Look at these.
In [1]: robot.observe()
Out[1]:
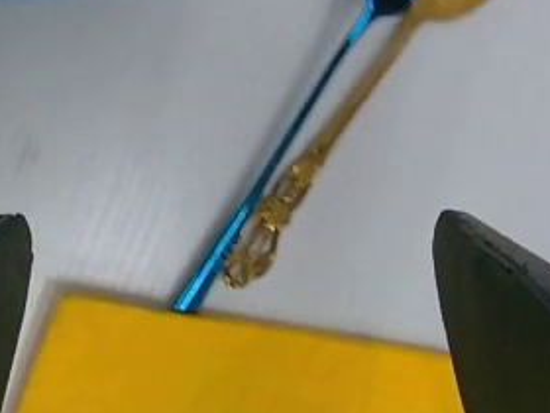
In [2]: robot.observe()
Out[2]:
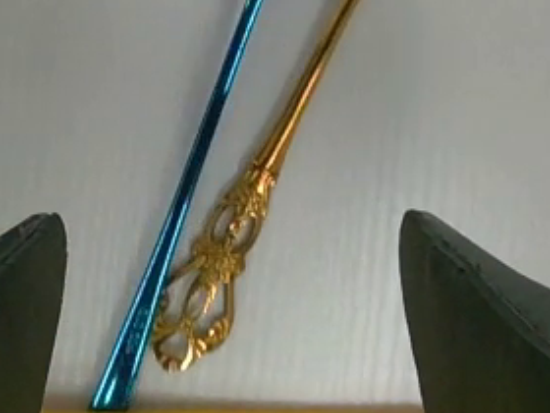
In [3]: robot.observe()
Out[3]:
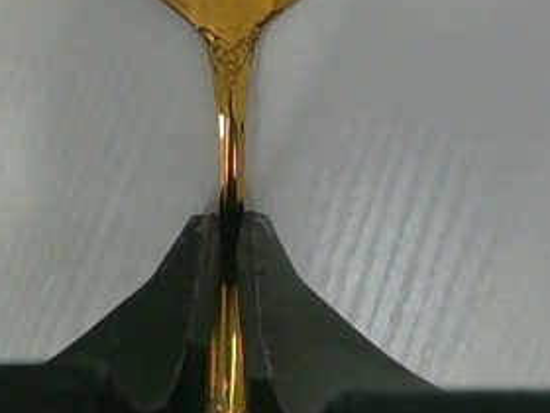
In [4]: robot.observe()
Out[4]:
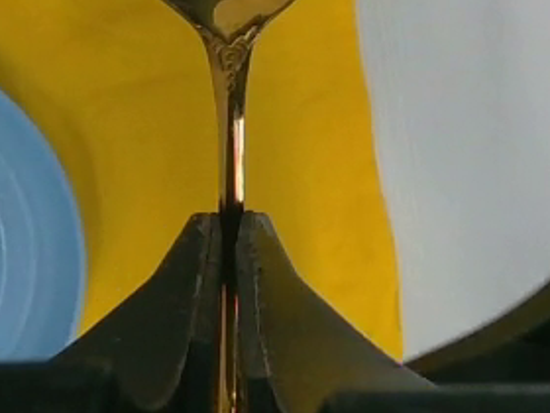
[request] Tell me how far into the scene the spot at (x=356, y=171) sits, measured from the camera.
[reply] ~411 millimetres
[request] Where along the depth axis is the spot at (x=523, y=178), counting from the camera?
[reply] ~469 millimetres
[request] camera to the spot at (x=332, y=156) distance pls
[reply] ~402 millimetres
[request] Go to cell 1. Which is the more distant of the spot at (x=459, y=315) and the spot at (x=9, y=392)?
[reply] the spot at (x=9, y=392)
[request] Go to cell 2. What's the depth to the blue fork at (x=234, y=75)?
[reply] ~208 millimetres
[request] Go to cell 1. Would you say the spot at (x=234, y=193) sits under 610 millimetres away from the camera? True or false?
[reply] true
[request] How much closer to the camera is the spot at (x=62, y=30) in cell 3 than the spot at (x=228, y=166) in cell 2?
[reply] 81 millimetres
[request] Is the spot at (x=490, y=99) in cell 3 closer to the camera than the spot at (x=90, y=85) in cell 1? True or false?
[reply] true
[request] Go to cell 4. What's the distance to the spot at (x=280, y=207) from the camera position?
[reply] ~393 millimetres
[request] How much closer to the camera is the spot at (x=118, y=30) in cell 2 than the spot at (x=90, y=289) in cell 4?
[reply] 155 millimetres
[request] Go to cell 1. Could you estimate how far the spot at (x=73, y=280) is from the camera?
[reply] ~274 millimetres
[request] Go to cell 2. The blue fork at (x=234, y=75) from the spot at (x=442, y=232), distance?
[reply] ~94 millimetres
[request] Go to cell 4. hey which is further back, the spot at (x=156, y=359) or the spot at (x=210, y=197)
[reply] the spot at (x=210, y=197)
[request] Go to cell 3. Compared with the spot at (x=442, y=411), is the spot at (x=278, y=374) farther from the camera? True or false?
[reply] true
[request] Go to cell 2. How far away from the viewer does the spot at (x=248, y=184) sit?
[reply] ~213 millimetres
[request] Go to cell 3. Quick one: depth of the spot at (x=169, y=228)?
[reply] ~145 millimetres
